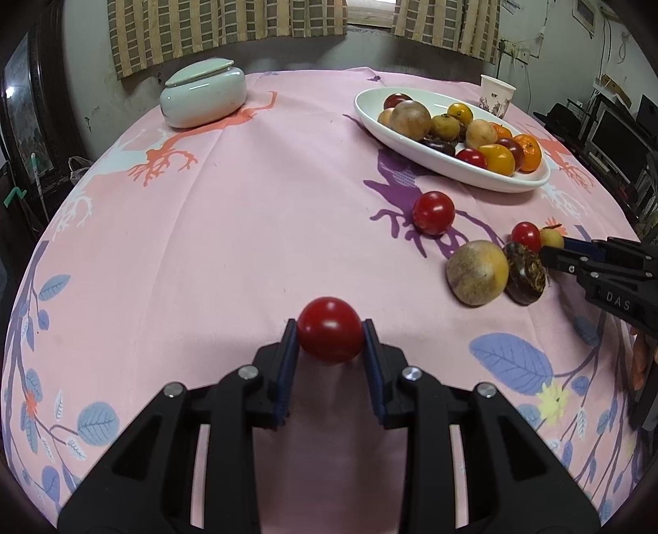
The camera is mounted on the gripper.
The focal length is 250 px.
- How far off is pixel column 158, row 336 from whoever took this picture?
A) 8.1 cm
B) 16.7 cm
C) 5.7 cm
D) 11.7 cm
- D
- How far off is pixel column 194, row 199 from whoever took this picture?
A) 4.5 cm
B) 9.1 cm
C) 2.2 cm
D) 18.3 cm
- D
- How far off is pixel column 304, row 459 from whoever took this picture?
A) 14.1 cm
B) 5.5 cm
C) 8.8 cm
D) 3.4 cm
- C
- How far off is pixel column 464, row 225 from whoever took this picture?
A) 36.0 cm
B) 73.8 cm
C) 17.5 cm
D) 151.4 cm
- C
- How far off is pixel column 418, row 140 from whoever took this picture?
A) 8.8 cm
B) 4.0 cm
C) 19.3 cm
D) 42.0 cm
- C
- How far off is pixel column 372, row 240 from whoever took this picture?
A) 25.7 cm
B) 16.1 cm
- B
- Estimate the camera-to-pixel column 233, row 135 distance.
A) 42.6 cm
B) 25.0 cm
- B
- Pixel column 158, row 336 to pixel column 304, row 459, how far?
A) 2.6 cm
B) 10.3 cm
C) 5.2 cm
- B
